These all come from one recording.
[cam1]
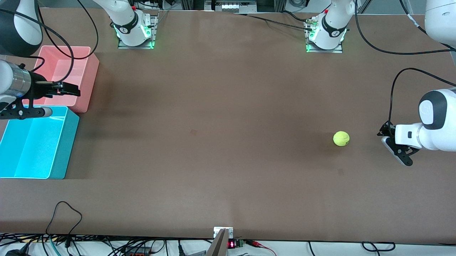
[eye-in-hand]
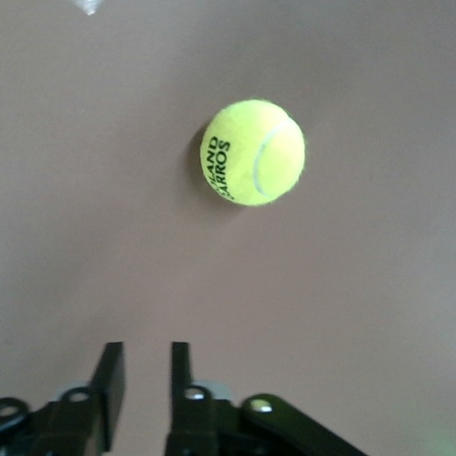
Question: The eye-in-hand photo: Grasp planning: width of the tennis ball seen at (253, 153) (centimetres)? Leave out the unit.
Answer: 6.7

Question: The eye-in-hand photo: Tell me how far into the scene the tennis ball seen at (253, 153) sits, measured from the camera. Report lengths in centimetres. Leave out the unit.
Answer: 23.2

